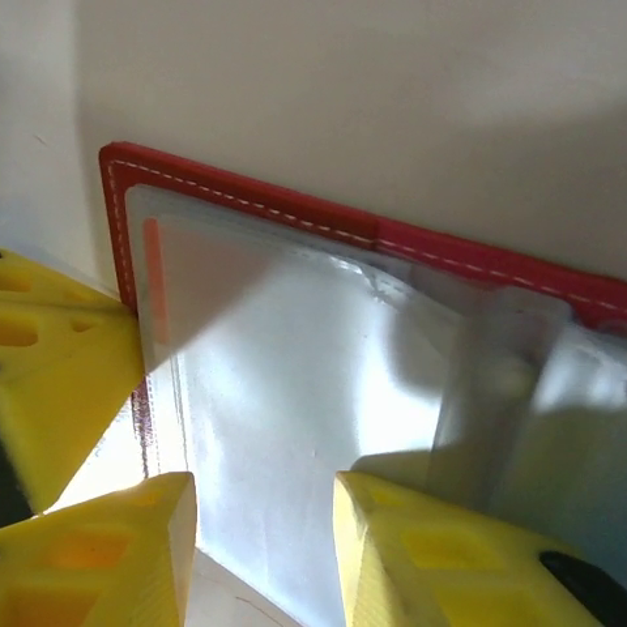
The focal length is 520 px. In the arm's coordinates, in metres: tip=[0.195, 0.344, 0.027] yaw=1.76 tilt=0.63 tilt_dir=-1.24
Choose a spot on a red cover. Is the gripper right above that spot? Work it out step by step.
Red cover: pixel (600, 299)
Going straight down, the gripper lands at: (297, 463)
Gap right in the image ≈ 0.037 m
Gap up in the image ≈ 0.049 m
Image right, in the arm's axes = (cos(yaw), sin(yaw)) = (cos(1.76), sin(1.76)) = (-0.188, 0.982)
Image up, in the arm's axes = (-sin(yaw), cos(yaw)) = (-0.982, -0.188)
Move = gap right × image right + gap up × image up = 0.037 × (-0.188, 0.982) + 0.049 × (-0.982, -0.188) = (-0.055, 0.027) m
New position = tip + move = (0.195, 0.344) + (-0.055, 0.027) = (0.140, 0.371) m
Distance to move = √((-0.055)² + 0.027²) = 0.061 m
Lined up (within 0.02 m)? 0.061 ≥ 0.02, so no
